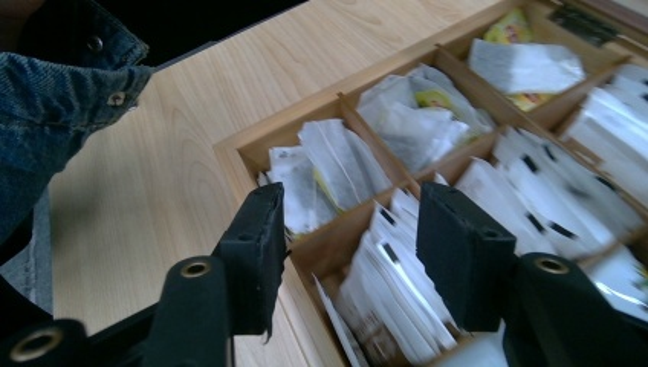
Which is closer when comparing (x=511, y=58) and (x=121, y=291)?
(x=511, y=58)

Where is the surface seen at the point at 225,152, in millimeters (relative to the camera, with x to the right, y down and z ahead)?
(-54, -18, 186)

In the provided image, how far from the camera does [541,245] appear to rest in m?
0.137

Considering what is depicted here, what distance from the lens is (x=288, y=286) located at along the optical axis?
0.142 meters

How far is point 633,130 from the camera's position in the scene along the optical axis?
0.164 meters

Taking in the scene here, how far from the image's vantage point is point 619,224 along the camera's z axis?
5.23 inches

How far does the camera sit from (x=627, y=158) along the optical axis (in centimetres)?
15.3

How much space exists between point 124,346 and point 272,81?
0.287m

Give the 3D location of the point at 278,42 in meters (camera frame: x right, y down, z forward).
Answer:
(-0.046, -0.149, 0.347)

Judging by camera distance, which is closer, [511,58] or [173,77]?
[511,58]

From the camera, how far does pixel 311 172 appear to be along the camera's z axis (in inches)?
7.35

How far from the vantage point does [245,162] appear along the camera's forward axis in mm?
184

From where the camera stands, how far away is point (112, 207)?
0.273m

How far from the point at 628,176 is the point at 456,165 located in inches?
2.95

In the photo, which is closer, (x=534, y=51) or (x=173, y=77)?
(x=534, y=51)

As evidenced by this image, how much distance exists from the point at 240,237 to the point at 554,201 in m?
0.136

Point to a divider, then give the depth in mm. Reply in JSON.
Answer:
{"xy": [359, 210], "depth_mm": 154}

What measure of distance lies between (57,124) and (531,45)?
27.2cm
